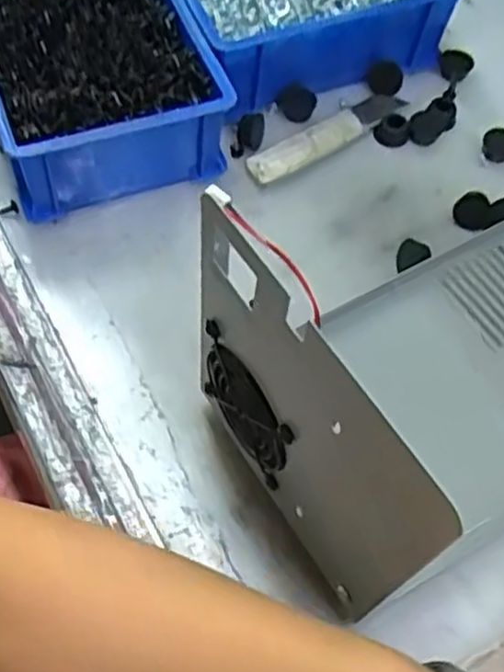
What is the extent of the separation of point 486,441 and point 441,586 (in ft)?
0.283

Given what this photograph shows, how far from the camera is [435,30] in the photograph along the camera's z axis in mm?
569

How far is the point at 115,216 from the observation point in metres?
0.498

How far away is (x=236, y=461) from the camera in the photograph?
0.413 meters

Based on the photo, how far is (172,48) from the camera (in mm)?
494

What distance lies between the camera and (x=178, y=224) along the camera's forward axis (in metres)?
0.504

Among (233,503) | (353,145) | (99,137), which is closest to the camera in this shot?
(233,503)

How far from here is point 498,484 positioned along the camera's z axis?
403 millimetres

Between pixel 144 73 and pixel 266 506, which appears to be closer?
pixel 266 506

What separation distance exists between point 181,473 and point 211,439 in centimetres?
2.9

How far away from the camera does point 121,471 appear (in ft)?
1.294

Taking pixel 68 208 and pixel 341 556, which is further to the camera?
pixel 68 208

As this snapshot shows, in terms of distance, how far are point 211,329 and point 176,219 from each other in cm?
18.9

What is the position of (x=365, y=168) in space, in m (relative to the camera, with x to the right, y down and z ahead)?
(0.079, -0.115, 0.529)

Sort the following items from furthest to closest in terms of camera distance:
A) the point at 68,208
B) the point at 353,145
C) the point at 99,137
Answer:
1. the point at 353,145
2. the point at 68,208
3. the point at 99,137

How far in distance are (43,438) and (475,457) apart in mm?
245

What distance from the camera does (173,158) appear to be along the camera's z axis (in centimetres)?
48.6

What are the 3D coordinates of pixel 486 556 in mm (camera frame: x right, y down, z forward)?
(127, 120, 387)

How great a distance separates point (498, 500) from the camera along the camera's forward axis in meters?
0.400

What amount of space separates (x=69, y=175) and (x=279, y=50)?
0.170 metres

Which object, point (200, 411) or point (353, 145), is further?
point (353, 145)

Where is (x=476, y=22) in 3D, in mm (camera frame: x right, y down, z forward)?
(178, -248, 625)

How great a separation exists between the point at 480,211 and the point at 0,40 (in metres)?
0.333
